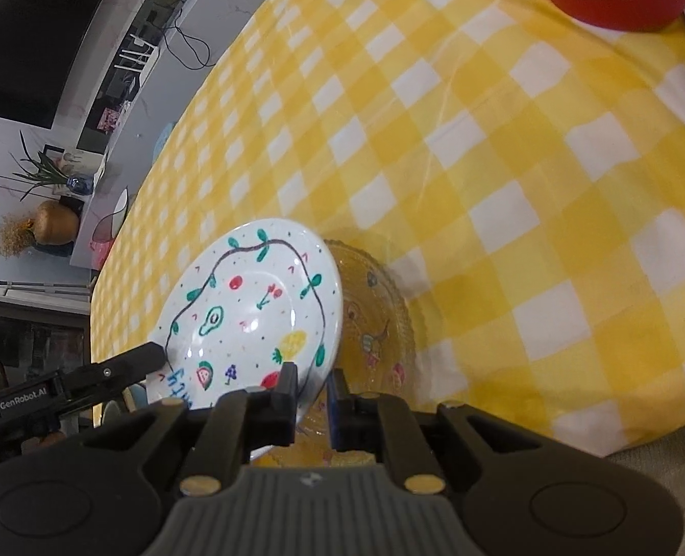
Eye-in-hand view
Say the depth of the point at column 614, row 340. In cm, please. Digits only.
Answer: 12.9
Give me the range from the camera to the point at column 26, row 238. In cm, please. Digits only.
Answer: 205.3
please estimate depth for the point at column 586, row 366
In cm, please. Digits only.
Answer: 13.6
